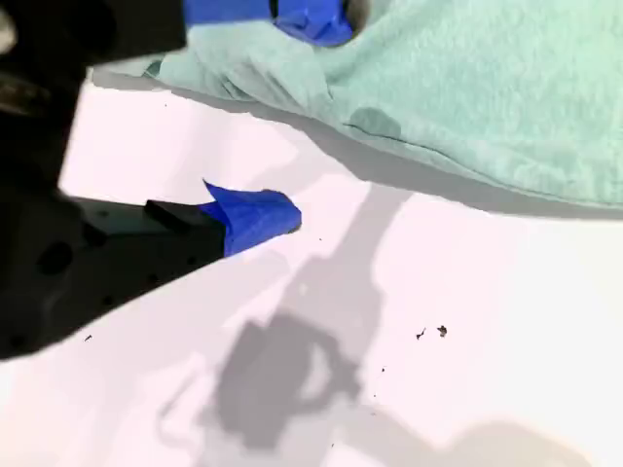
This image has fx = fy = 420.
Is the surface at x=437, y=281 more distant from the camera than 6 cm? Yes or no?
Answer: Yes.
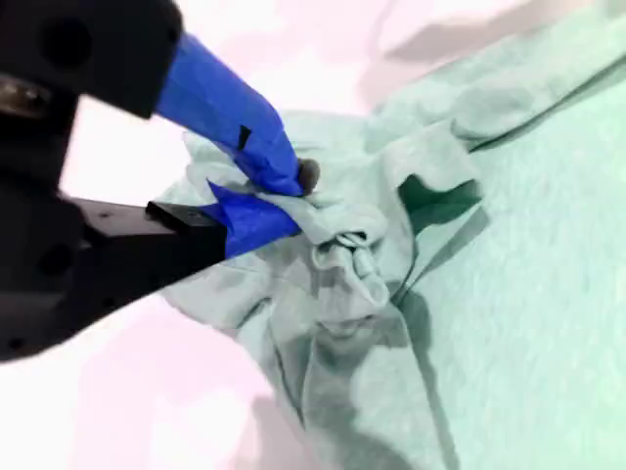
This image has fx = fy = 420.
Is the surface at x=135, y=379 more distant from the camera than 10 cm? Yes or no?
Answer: Yes.
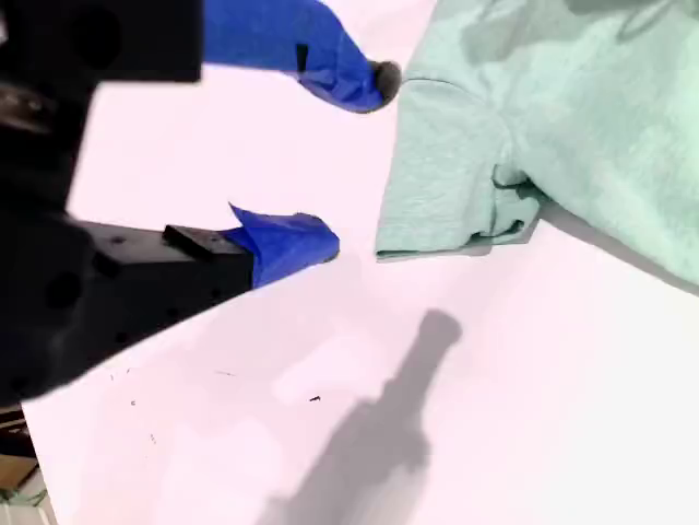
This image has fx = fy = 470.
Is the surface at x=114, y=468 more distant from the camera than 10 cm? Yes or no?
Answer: Yes.
